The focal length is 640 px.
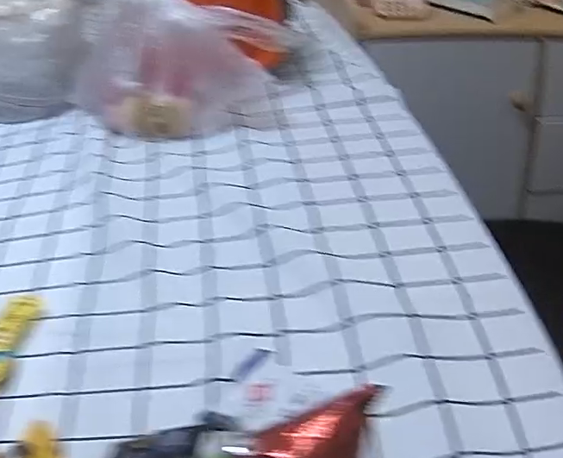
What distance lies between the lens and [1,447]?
1.156 ft

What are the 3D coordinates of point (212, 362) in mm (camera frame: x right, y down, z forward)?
(-44, 86, 406)

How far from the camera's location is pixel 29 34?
0.69m

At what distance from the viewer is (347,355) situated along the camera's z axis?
1.336 ft

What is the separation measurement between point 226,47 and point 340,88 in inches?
6.64

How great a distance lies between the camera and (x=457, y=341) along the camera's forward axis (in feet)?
1.36

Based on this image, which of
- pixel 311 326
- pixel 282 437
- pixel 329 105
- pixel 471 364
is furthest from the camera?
pixel 329 105

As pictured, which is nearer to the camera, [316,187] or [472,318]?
[472,318]

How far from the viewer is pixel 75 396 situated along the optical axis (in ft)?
1.27

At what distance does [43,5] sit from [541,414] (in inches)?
26.18

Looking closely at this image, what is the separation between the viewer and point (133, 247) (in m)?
0.51

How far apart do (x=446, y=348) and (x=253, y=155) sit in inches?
11.42

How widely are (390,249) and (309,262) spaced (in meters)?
0.07

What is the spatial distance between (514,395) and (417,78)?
595 millimetres

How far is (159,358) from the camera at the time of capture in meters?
0.41

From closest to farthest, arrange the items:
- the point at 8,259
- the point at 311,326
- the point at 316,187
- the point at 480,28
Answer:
the point at 311,326
the point at 8,259
the point at 316,187
the point at 480,28

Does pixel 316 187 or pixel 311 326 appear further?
pixel 316 187

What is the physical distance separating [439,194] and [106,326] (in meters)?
0.31

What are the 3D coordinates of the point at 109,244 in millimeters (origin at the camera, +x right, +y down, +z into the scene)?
(-141, 12, 518)

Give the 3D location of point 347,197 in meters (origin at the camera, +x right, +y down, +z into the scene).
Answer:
(0.057, -0.028, 0.555)

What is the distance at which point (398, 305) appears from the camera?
0.44m

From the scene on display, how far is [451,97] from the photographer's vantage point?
2.980ft

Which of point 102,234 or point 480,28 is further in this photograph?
point 480,28
